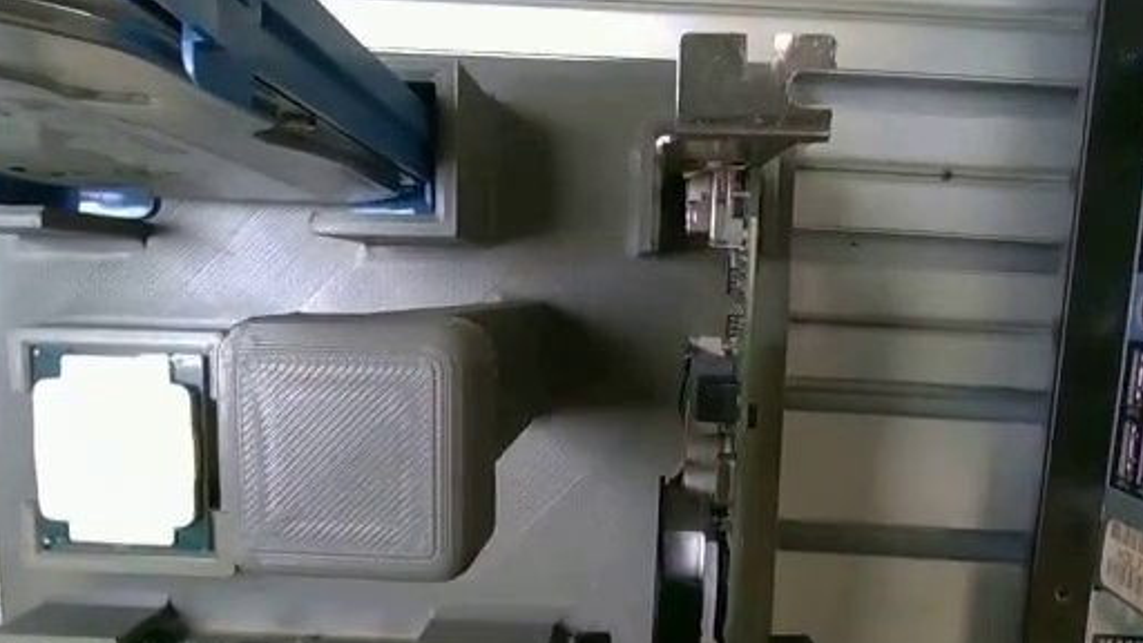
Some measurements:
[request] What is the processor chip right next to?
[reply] A raised grey block
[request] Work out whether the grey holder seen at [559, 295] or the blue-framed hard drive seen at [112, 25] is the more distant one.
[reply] grey holder
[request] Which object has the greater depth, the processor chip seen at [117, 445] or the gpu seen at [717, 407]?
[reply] processor chip
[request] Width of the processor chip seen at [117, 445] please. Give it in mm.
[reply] 43
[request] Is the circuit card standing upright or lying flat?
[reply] Standing upright
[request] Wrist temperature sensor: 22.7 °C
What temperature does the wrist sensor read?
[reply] The wrist sensor reads 22.7 °C.
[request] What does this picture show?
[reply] A grey fixture holds a processor chip, a blue-framed drive and an upright circuit card, with a pale ribbed surface beside it.
